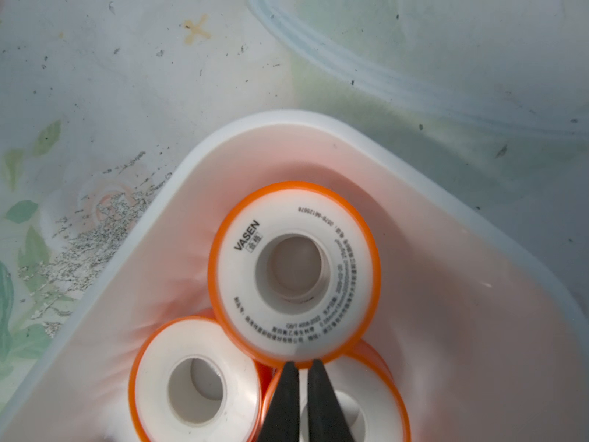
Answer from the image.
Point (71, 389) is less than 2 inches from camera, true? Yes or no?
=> no
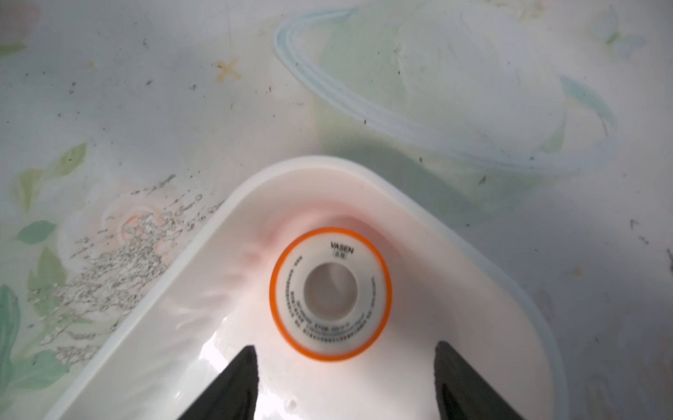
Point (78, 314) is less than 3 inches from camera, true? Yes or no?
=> no
